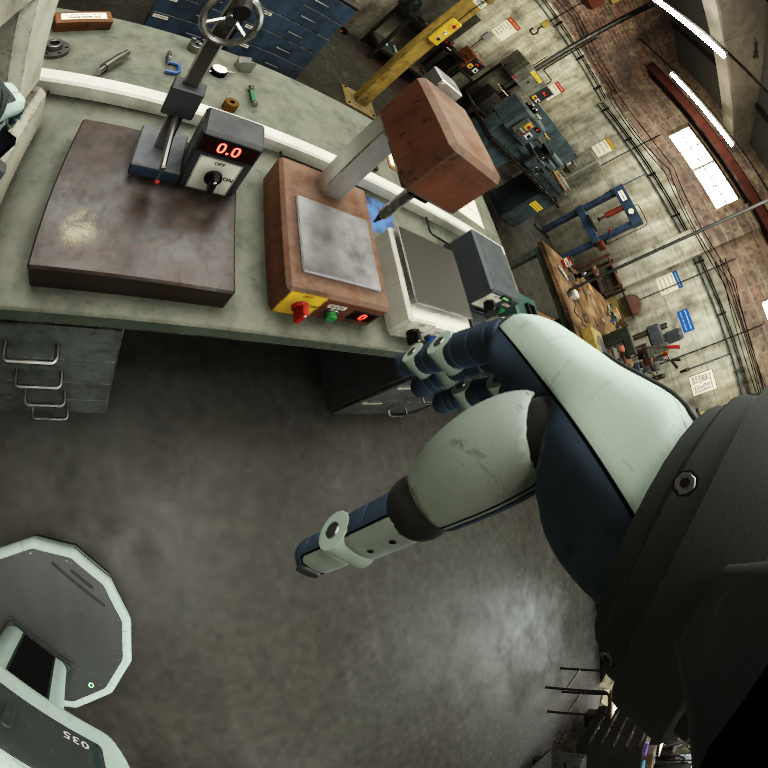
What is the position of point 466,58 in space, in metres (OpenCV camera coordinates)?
(1.226, -4.837, 4.185)

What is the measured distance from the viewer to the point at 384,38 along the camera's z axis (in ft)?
12.71

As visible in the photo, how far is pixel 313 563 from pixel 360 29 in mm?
6400

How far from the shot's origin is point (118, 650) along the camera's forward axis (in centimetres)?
72.7

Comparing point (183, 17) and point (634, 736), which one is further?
point (634, 736)

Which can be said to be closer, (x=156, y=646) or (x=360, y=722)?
(x=156, y=646)

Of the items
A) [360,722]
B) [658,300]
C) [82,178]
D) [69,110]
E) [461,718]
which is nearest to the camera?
[82,178]

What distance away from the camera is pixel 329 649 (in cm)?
141.7

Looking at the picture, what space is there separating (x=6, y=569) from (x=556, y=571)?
371.0 centimetres

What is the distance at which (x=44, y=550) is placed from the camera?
0.69 m

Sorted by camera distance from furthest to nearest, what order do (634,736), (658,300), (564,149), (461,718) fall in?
(658,300) > (564,149) > (634,736) > (461,718)

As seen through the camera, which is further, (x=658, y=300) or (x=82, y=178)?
(x=658, y=300)

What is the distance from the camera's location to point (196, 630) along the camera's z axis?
1096mm

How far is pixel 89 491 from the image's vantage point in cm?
101.6

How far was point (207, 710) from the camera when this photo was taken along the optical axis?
0.97 metres

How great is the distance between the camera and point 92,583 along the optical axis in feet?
2.49

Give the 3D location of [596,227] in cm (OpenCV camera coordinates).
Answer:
(378.1, -278.4, 573.5)

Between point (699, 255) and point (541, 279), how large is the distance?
286.4 centimetres

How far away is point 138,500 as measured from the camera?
3.716 ft

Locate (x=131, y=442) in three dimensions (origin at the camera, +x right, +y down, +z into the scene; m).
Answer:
(-0.917, 0.212, 1.178)

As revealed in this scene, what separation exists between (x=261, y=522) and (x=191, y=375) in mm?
659

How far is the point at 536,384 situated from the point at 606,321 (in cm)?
384.7

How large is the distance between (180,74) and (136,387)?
108.4 centimetres
